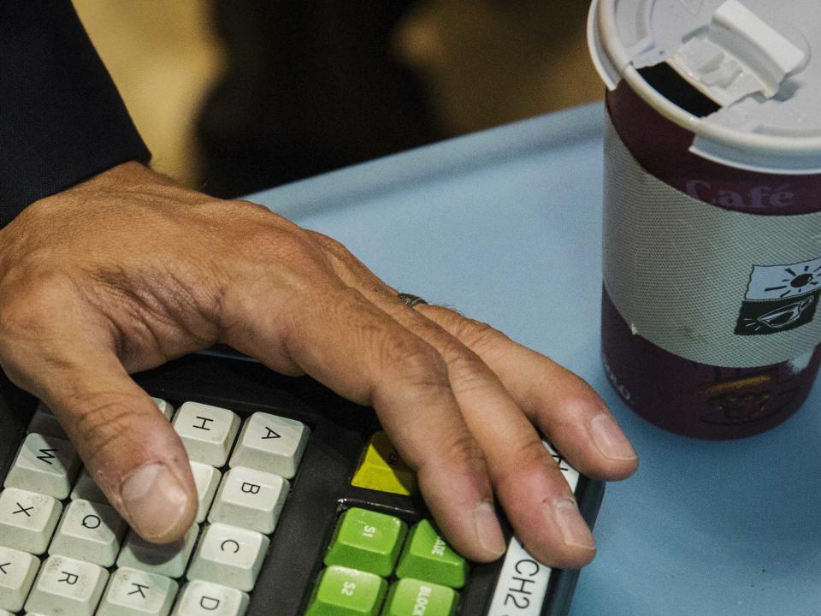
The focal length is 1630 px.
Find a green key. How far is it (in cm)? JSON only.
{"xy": [367, 541], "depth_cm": 35.6}
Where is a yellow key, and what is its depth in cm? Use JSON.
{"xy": [384, 469], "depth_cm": 37.2}
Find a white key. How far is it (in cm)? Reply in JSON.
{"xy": [229, 556], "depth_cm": 35.8}
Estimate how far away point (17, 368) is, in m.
0.39
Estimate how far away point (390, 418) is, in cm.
37.3
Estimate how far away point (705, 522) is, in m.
0.39
